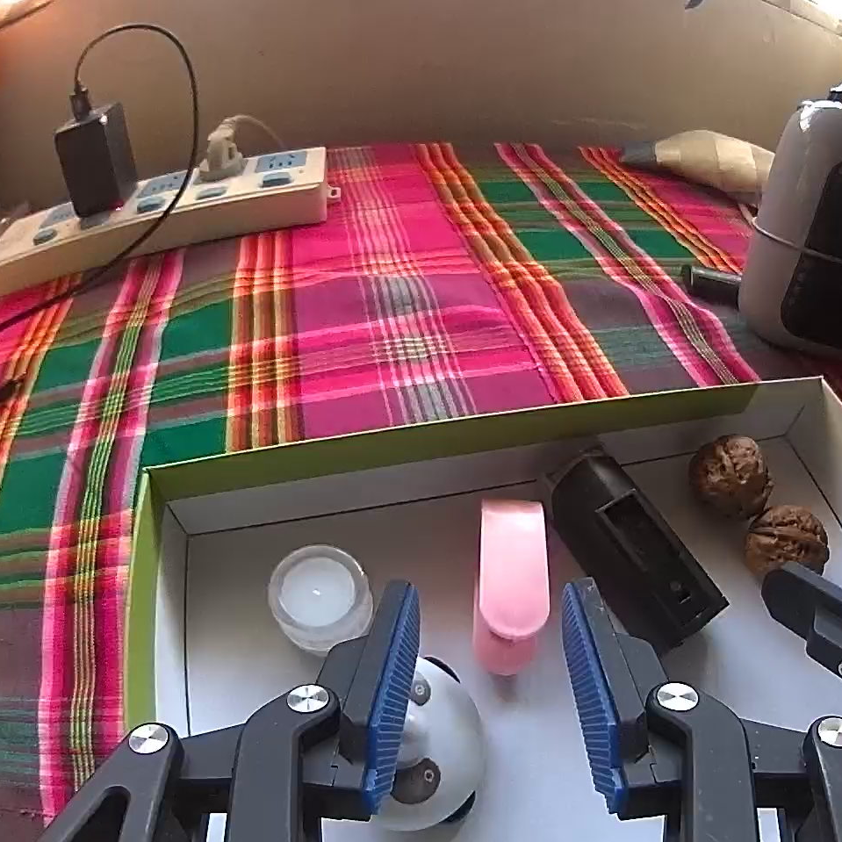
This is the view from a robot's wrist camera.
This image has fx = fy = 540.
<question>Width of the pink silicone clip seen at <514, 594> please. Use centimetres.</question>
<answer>~1.8 cm</answer>
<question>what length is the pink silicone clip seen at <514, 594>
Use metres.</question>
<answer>~0.048 m</answer>
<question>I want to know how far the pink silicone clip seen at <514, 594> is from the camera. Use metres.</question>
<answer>~0.131 m</answer>
